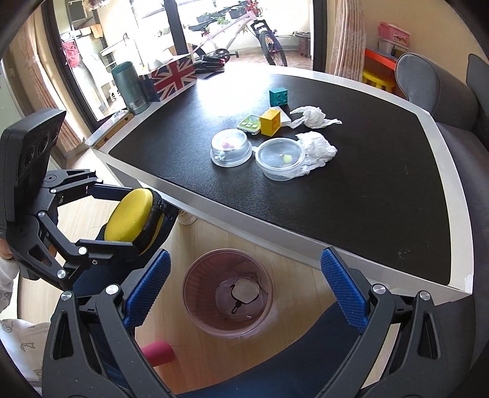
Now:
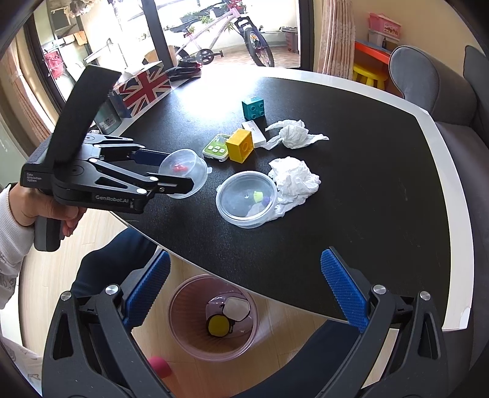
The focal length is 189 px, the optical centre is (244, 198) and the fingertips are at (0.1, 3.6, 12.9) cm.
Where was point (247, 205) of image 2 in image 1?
[281, 160]
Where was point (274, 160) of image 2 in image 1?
[299, 134]
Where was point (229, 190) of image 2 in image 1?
[265, 150]
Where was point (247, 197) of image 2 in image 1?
[281, 154]
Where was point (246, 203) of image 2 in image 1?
[280, 158]
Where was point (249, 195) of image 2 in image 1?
[282, 154]
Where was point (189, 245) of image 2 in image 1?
[230, 194]
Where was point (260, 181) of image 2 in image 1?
[289, 146]
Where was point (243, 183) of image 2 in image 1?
[275, 147]
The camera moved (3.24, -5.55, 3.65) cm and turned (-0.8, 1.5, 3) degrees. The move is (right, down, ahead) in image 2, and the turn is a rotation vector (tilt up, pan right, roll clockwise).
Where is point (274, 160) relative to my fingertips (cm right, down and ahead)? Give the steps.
Same point in image 1: (299, 134)
Lens distortion: too large to triangulate
Estimated depth: about 21.6 cm
Right of the camera: about 3.5 cm
Down from the camera: about -4.5 cm
Offset = (right, down, depth) - fingertips = (3.5, -4.5, 21.6) - (0.1, 3.6, 12.9) = (3.4, -8.1, 8.7) cm
Between the fingers? no
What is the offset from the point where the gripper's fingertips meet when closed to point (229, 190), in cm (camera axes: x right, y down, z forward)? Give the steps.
Same point in image 1: (265, 150)
Lens distortion: small
Corrected for the turn = (265, 150) rotated by (0.8, -1.5, -3) degrees = (257, 146)
Shift in y = 146 - 190 = -44 px
Pixels from centre = 146 - 198 = -52 px
Depth = (focal length * move down - pixels from centre * move ahead) / shift = (189 * (-5.55) - (-52) * 3.65) / (-44) = (-1048.95 - (-189.8)) / (-44) = -859.15 / (-44) = 19.5 cm
Right of the camera = (x - centre x) * depth / focal length = (229 - 244) * 19.5 / 189 = -1.5 cm
Down from the camera = (y - centre y) * depth / focal length = (190 - 198) * 19.5 / 189 = -0.8 cm
Offset = (right, down, depth) - fingertips = (-1.5, -0.8, 19.5) - (0.1, 3.6, 12.9) = (-1.6, -4.4, 6.6) cm
Between the fingers? no
